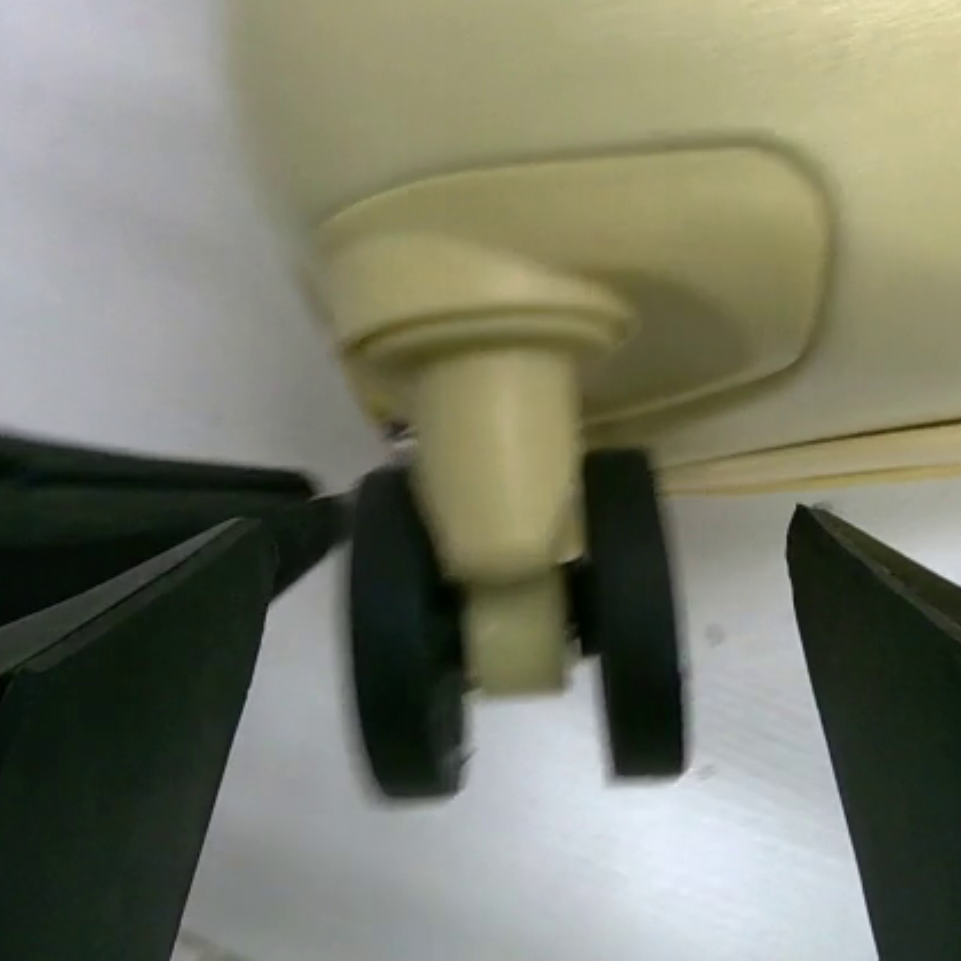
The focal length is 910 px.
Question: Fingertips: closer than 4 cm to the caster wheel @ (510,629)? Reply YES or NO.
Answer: YES.

